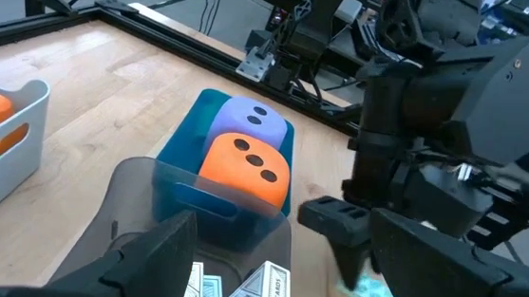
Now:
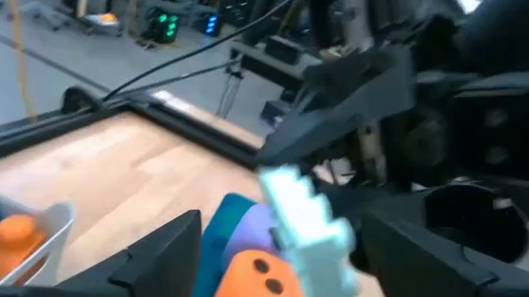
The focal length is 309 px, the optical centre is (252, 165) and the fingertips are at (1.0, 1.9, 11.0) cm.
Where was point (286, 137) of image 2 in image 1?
out of view
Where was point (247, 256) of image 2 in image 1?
[228, 137]
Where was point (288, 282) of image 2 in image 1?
[267, 158]
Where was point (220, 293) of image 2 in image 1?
[207, 164]
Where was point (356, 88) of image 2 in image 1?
out of view
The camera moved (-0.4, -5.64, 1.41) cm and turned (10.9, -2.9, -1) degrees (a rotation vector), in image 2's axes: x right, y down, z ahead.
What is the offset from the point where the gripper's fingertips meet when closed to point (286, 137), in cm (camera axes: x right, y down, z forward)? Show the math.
In image 1: out of view, so can't triangulate
Depth by eye ≈ 12.9 cm
Right of the camera = (x - centre x) × depth / focal length = (286 - 252) × 12.9 / 309 = 1.4 cm
Down from the camera = (y - centre y) × depth / focal length = (137 - 165) × 12.9 / 309 = -1.2 cm
Offset = (right, down, depth) - fingertips = (1.4, -1.2, 12.9) - (1.0, 1.9, 11.0) = (0.4, -3.1, 1.9) cm
Would the fingertips close on that exact spot? no
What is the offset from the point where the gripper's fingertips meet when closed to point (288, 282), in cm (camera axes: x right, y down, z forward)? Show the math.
In image 1: (267, 158)
Lens distortion: small
Corrected for the turn = (267, 158) rotated by (-10.9, 2.9, 1) degrees = (283, 218)
Disparity in y = 218 - 282 = -64 px
Pixels from centre = 218 - 165 = 53 px
Depth = (focal length × move down - pixels from centre × move ahead) / disparity = (309 × (-5.64) - 53 × 1.41) / (-64) = (-1742.76 - 74.73) / (-64) = -1817.49 / (-64) = 28.4 cm
Right of the camera = (x - centre x) × depth / focal length = (288 - 252) × 28.4 / 309 = 3.3 cm
Down from the camera = (y - centre y) × depth / focal length = (282 - 165) × 28.4 / 309 = 10.8 cm
Offset = (right, down, depth) - fingertips = (3.3, 10.8, 28.4) - (1.0, 1.9, 11.0) = (2.3, 8.9, 17.4) cm
Would the fingertips close on that exact spot? no
